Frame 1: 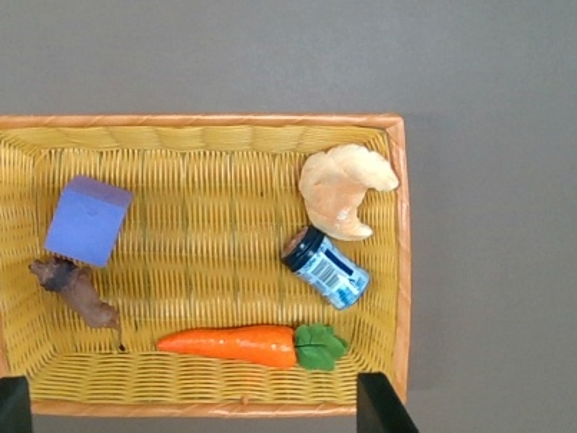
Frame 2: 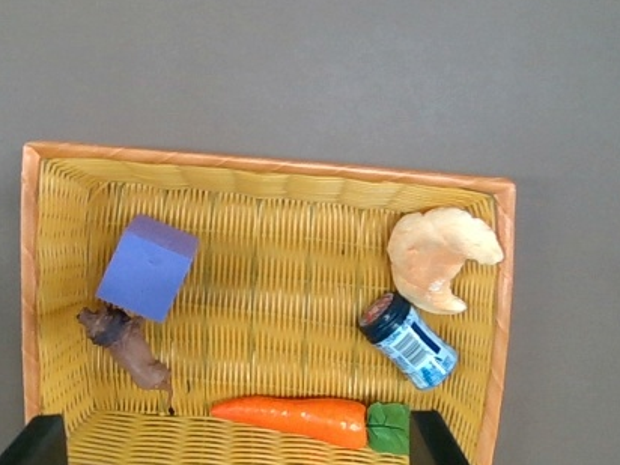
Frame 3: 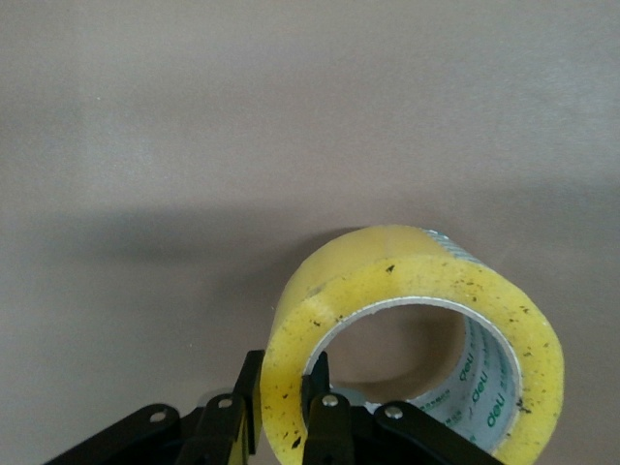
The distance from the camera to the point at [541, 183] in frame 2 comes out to 53.7 cm.
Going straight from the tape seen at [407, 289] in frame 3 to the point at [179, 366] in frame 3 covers 16.8 cm.
